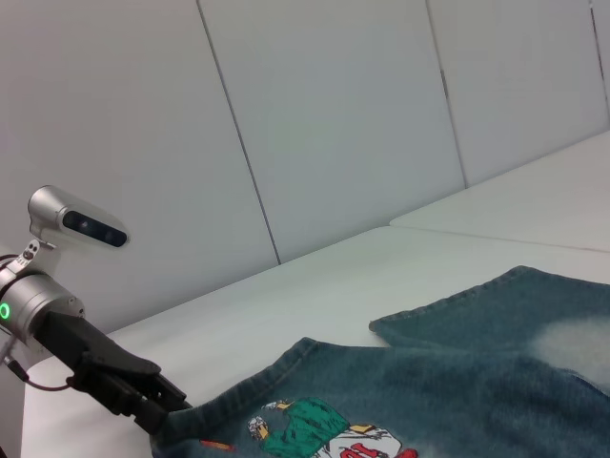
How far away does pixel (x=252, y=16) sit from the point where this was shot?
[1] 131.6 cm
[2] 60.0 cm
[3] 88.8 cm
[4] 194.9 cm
[3]

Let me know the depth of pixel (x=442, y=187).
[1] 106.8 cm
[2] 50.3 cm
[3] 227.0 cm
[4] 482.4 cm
[1]

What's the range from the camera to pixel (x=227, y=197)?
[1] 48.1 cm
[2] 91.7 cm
[2]

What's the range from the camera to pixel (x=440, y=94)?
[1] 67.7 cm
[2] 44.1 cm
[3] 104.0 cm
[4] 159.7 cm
[3]

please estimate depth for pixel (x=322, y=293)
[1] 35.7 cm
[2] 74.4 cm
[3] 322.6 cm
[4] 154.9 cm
[2]

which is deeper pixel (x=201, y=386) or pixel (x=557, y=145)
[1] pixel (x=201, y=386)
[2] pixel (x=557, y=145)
[2]

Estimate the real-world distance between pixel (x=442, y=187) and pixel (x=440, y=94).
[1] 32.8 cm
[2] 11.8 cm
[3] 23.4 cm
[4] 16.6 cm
[4]

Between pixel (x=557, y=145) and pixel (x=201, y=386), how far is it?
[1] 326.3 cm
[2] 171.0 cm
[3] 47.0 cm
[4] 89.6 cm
[4]

